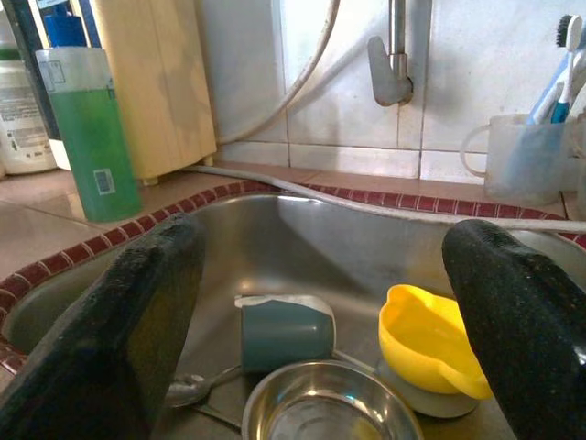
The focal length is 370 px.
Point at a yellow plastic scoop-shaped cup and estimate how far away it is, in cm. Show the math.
Location: (430, 340)
Endpoints: (402, 284), (445, 395)
Apparent span = sqrt((445 - 402)**2 + (395 - 284)**2) = 119 px
True span ~ 12.3 cm
Depth = focal length * true span / apparent span = 370 * 12.3 / 119 = 38.2 cm
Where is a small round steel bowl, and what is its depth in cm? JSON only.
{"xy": [325, 403], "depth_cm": 34.4}
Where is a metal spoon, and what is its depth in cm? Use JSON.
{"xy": [197, 388], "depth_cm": 38.4}
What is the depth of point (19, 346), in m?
0.262
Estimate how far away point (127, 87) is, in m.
0.432
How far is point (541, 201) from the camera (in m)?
0.362
